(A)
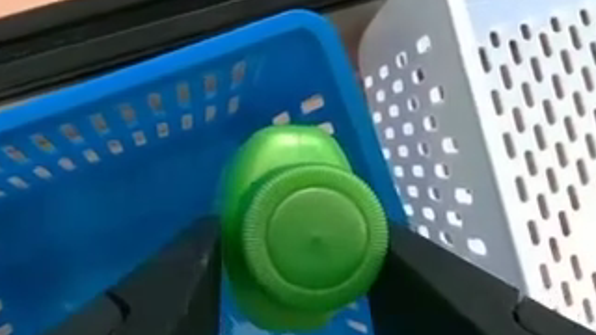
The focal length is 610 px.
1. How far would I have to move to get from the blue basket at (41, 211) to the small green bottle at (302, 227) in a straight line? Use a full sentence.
The distance separating the blue basket at (41, 211) and the small green bottle at (302, 227) is roughly 113 mm.
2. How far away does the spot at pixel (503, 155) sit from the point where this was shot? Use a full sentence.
Looking through the camera, the spot at pixel (503, 155) is about 112 mm away.
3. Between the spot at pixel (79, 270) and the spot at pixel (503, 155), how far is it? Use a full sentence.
The Euclidean distance from the spot at pixel (503, 155) to the spot at pixel (79, 270) measures 124 mm.
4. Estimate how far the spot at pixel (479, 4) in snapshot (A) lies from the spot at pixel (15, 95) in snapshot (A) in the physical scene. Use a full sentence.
The Euclidean distance from the spot at pixel (15, 95) in snapshot (A) to the spot at pixel (479, 4) in snapshot (A) measures 145 mm.
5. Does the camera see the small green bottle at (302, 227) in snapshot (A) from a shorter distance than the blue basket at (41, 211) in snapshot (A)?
yes
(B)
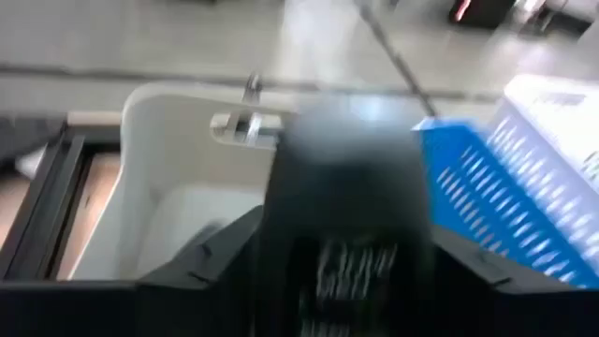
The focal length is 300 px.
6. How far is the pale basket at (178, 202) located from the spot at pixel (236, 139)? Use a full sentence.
The 3D distance between the pale basket at (178, 202) and the spot at pixel (236, 139) comes to 62 mm.
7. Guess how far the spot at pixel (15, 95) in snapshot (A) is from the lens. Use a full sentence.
The spot at pixel (15, 95) in snapshot (A) appears at a camera distance of 169 mm.
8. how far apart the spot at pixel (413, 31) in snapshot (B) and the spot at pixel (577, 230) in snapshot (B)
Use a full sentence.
The segment joining the spot at pixel (413, 31) in snapshot (B) and the spot at pixel (577, 230) in snapshot (B) has a length of 3049 mm.
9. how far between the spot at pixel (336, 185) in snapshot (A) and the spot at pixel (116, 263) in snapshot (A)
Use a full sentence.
The spot at pixel (336, 185) in snapshot (A) and the spot at pixel (116, 263) in snapshot (A) are 108 mm apart.
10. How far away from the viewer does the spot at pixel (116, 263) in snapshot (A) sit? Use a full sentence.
The spot at pixel (116, 263) in snapshot (A) lies at roughly 177 mm from the camera.
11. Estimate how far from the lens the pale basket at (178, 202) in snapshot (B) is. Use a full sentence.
The distance between the lens and the pale basket at (178, 202) in snapshot (B) is 210 mm.
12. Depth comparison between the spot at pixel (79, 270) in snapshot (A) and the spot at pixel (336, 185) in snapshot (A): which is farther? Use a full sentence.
As for the spot at pixel (79, 270) in snapshot (A) and the spot at pixel (336, 185) in snapshot (A), the farther away is the spot at pixel (79, 270) in snapshot (A).
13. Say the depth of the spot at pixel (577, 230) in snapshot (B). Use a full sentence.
The spot at pixel (577, 230) in snapshot (B) appears at a camera distance of 185 mm.
